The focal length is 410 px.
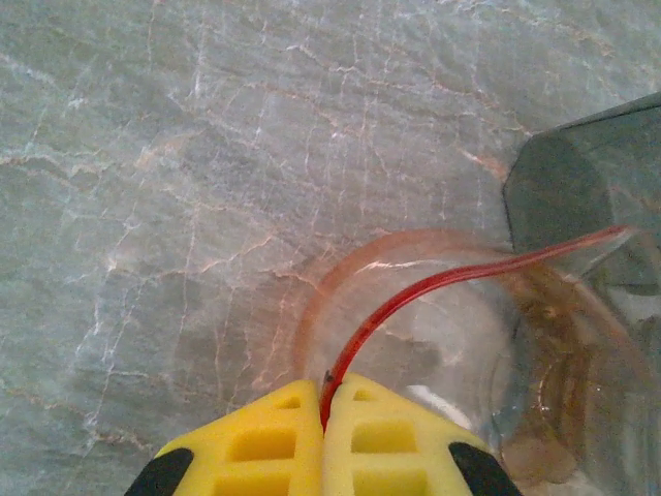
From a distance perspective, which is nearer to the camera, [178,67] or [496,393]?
[178,67]

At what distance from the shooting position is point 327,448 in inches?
2.54

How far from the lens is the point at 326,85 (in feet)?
0.60

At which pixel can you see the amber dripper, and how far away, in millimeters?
[403, 341], 184 millimeters

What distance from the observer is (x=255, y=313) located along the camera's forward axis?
16.1 centimetres

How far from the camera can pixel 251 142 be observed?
0.546 ft

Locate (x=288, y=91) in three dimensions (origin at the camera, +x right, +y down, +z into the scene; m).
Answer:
(-0.016, -0.068, 0.175)

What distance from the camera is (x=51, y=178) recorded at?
13.8 centimetres

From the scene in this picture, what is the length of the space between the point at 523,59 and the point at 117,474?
27.9cm

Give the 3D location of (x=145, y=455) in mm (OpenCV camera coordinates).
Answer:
(-63, 72, 141)

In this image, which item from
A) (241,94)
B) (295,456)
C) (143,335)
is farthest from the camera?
(241,94)

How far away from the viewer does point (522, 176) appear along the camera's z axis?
0.21m

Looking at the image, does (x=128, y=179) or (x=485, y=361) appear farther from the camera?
(x=485, y=361)

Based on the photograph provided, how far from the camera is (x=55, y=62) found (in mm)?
142

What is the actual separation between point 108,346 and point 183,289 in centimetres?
3.1

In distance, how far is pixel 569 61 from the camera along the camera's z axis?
0.810 ft

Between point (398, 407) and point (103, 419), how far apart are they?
0.11 metres

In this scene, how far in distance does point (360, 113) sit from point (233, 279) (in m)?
0.10
